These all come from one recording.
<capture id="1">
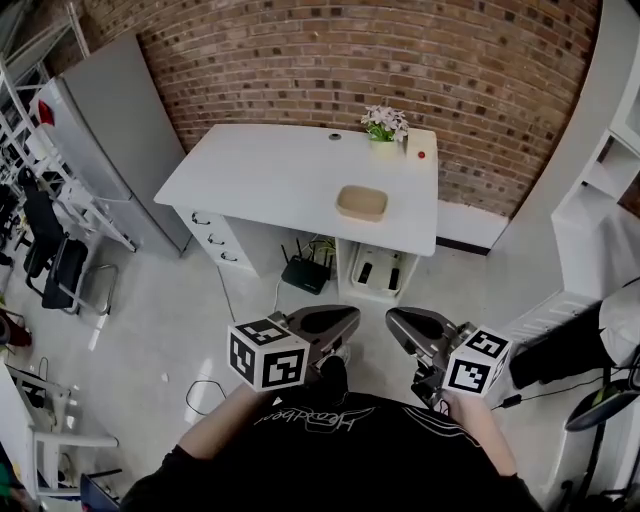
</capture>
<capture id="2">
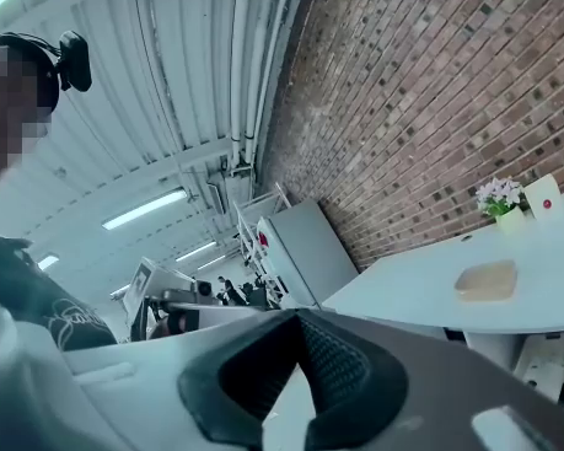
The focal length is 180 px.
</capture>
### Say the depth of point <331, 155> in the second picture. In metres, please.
1.36 m

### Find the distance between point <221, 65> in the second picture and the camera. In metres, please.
1.42 m

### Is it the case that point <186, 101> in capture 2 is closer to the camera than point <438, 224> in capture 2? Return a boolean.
false

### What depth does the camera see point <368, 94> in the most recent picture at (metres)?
0.84 m

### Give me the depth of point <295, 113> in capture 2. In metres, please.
1.50 m

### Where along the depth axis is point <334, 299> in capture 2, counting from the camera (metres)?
1.07 m

